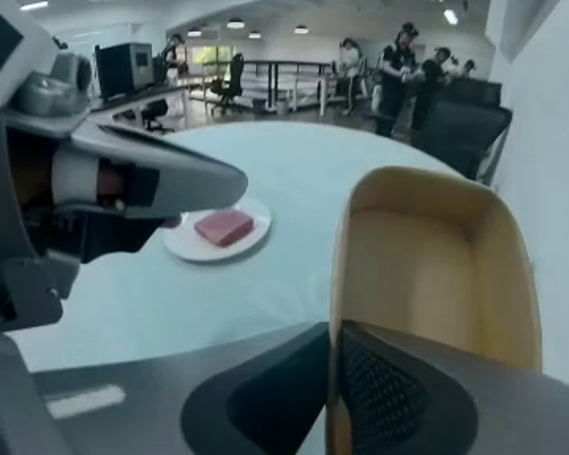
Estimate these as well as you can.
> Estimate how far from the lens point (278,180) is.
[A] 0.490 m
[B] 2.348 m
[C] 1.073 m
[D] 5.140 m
A
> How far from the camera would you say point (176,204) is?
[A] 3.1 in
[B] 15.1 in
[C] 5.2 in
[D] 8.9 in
C
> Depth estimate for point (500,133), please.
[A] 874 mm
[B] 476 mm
A
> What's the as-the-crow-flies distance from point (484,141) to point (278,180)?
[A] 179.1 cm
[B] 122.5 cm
B
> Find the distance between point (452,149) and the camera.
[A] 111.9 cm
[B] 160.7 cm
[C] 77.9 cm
A
